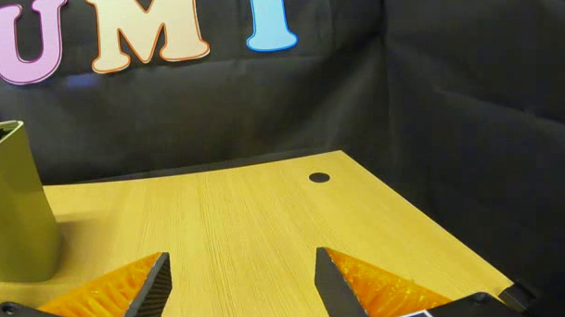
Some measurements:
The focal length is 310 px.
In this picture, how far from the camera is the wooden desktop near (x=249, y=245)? 21.2in
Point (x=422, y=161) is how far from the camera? 38.0in
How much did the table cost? The photo doesn't show what the table cost, so I can't tell.
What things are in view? A wooden table, an olive-green container, colourful letters, black cloth and two gripper fingers with orange pads are in view.
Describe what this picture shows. A gripper with orange-padded fingers reaches over a mostly bare wooden table, with a green container at the left and colourful letters on a black backdrop behind.
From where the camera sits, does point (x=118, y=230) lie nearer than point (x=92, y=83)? yes
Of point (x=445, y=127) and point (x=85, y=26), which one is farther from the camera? point (x=445, y=127)
